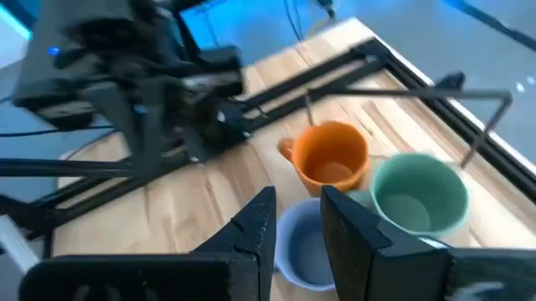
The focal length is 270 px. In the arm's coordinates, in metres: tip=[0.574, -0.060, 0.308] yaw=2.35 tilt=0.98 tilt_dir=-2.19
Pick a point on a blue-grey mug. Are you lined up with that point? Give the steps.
Blue-grey mug: pixel (300, 258)
Going straight down, the gripper lands at: (338, 293)
Gap right in the picture: about -0.039 m
Gap up in the picture: about 0.033 m
Picture right, in the arm's axes = (cos(yaw), sin(yaw)) = (cos(2.35), sin(2.35)) = (-0.703, 0.711)
Picture up, in the arm's axes = (-sin(yaw), cos(yaw)) = (-0.711, -0.703)
Move = gap right * picture right + gap up * picture up = -0.039 * (-0.703, 0.711) + 0.033 * (-0.711, -0.703) = (0.004, -0.051) m
New position = tip + move = (0.574, -0.060) + (0.004, -0.051) = (0.578, -0.111) m
Distance to move = sqrt(0.004^2 + (-0.051)^2) = 0.051 m
Lined up (within 0.02 m)? 0.051 >= 0.02, so no
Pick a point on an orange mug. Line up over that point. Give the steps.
Orange mug: pixel (327, 154)
Going straight down, the gripper lands at: (338, 293)
Gap right in the picture: about 0.010 m, after correcting for the viewing angle (in raw pixels, the point is left of the landing spot)
Gap up in the picture: about 0.161 m
Picture right, in the arm's axes = (cos(yaw), sin(yaw)) = (cos(2.35), sin(2.35)) = (-0.703, 0.711)
Picture up, in the arm's axes = (-sin(yaw), cos(yaw)) = (-0.711, -0.703)
Move = gap right * picture right + gap up * picture up = 0.010 * (-0.703, 0.711) + 0.161 * (-0.711, -0.703) = (-0.122, -0.106) m
New position = tip + move = (0.574, -0.060) + (-0.122, -0.106) = (0.452, -0.166) m
Distance to move = sqrt((-0.122)^2 + (-0.106)^2) = 0.162 m
Lined up already (within 0.02 m)? 0.162 >= 0.02, so no
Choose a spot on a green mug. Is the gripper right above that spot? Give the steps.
Green mug: pixel (415, 196)
Going straight down, the gripper lands at: (338, 293)
Gap right in the picture: about 0.113 m
Gap up in the picture: about 0.102 m
Picture right, in the arm's axes = (cos(yaw), sin(yaw)) = (cos(2.35), sin(2.35)) = (-0.703, 0.711)
Picture up, in the arm's axes = (-sin(yaw), cos(yaw)) = (-0.711, -0.703)
Move = gap right * picture right + gap up * picture up = 0.113 * (-0.703, 0.711) + 0.102 * (-0.711, -0.703) = (-0.152, 0.009) m
New position = tip + move = (0.574, -0.060) + (-0.152, 0.009) = (0.422, -0.051) m
Distance to move = sqrt((-0.152)^2 + 0.009^2) = 0.152 m
Lined up (within 0.02 m)? 0.152 >= 0.02, so no
